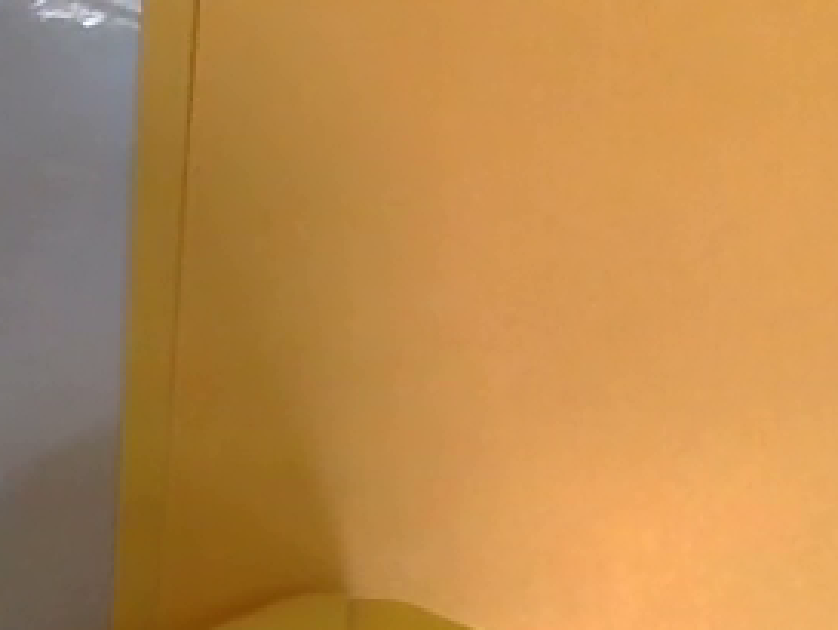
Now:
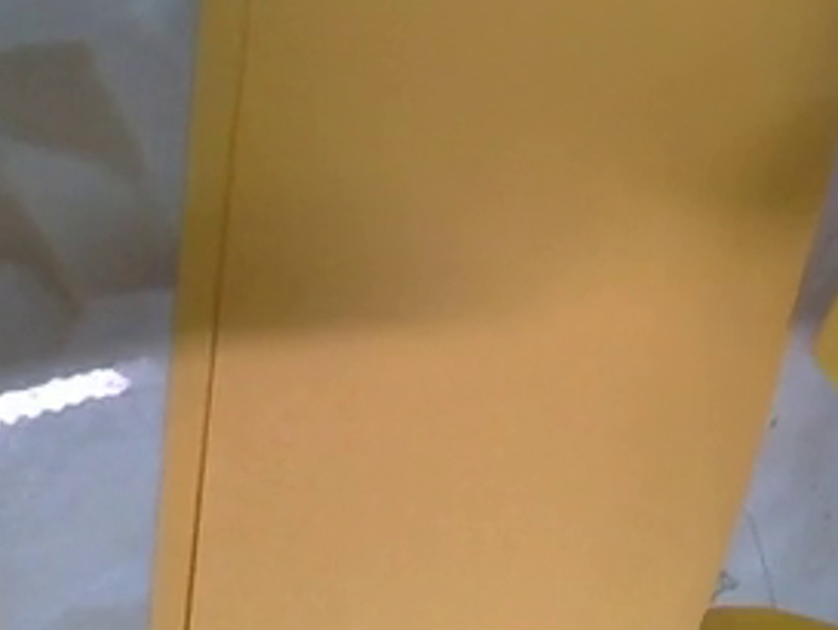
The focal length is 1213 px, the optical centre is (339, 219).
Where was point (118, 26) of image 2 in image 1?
out of view
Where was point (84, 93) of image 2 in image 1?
out of view
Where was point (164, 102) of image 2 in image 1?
out of view
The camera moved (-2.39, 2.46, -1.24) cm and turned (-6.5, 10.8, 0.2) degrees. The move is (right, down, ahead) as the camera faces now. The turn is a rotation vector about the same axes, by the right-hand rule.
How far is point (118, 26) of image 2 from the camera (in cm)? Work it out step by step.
In image 1: out of view, so can't triangulate
Estimated depth: about 8.3 cm
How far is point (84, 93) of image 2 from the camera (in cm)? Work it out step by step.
In image 1: out of view, so can't triangulate
Estimated depth: about 8.3 cm
